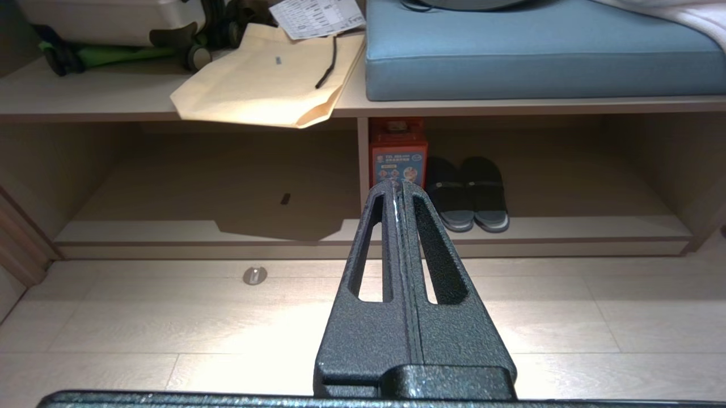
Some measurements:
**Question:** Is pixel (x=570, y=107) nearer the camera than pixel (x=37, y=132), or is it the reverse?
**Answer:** Pixel (x=570, y=107), by the look of it.

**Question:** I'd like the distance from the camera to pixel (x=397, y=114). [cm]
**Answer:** Somewhere near 67.6 centimeters.

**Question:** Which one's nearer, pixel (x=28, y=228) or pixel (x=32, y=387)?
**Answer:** That would be pixel (x=32, y=387).

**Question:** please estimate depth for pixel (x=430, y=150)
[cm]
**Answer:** The depth is 115.3 centimeters.

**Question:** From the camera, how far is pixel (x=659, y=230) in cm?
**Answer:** Close to 89.8 centimeters.

